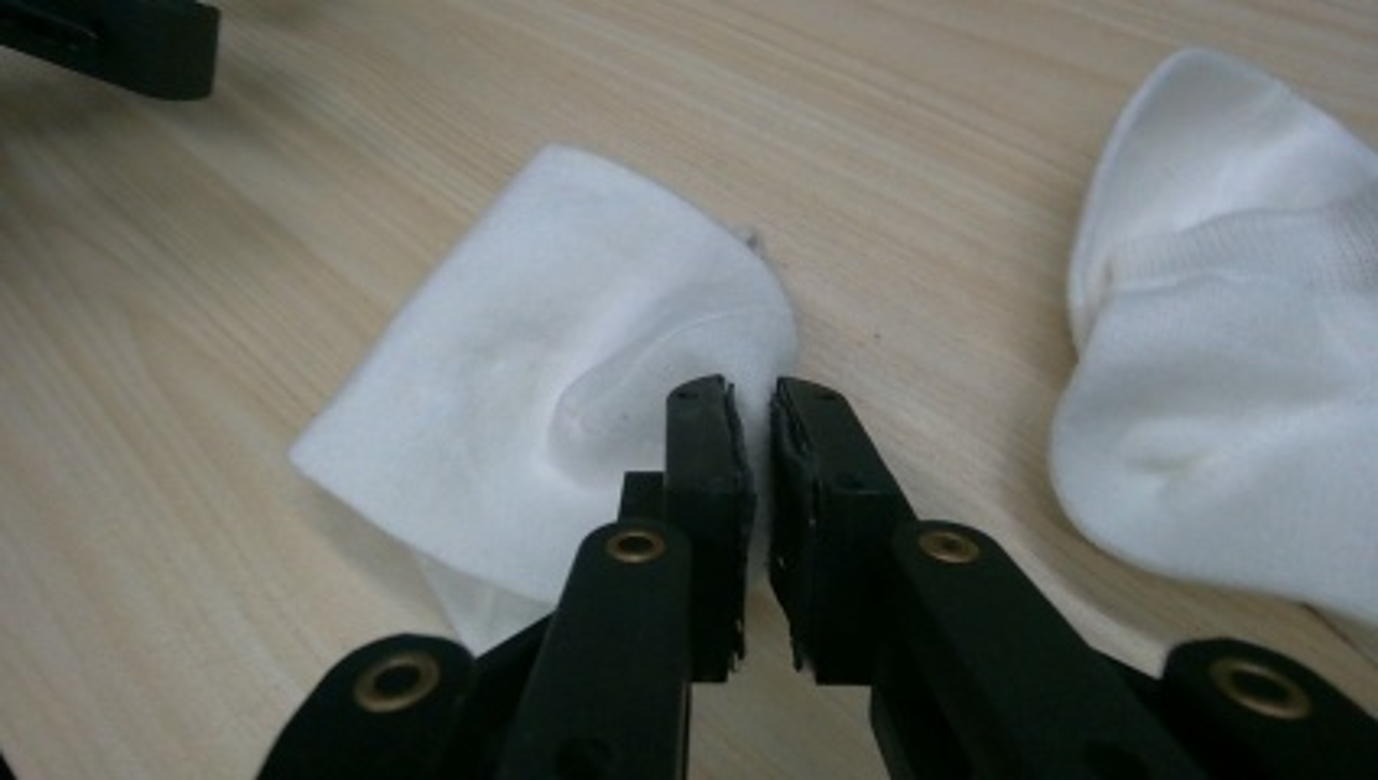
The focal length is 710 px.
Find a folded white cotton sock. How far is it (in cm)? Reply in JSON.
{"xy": [537, 375], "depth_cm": 11.1}
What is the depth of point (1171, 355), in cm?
11.2
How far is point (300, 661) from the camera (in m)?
0.129
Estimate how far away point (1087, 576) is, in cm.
11.9
